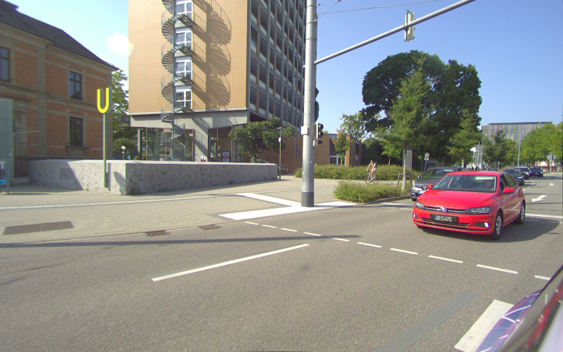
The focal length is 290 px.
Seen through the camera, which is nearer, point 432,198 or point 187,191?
point 432,198

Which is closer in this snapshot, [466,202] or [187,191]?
[466,202]

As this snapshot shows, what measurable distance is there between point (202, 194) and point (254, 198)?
255 cm

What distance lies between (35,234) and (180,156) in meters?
30.5

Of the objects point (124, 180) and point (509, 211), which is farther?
point (124, 180)

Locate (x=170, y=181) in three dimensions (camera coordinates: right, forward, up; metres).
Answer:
(-5.33, 14.48, -0.40)

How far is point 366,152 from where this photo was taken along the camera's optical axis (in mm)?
52053

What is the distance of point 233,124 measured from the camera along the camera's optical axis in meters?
35.9

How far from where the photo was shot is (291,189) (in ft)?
53.8

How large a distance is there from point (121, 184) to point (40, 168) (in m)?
6.54

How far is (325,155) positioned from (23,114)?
29.5 meters

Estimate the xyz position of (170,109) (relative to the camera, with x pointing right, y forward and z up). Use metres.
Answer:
(-14.00, 38.09, 7.89)

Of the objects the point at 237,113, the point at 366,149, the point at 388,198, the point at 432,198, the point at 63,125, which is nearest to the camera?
the point at 432,198

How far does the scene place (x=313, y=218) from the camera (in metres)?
8.71

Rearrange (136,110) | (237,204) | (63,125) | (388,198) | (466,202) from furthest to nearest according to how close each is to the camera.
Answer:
(136,110)
(63,125)
(388,198)
(237,204)
(466,202)

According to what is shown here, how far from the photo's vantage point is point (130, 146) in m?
42.0

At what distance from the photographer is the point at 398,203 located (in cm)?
1240

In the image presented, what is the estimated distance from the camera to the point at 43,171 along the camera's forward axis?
15.2m

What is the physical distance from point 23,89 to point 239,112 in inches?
779

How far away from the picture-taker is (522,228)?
23.7ft

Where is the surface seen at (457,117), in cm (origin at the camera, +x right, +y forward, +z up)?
(2465, 3991, 728)

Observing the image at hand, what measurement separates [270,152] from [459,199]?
32208mm

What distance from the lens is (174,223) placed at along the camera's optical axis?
7857 mm
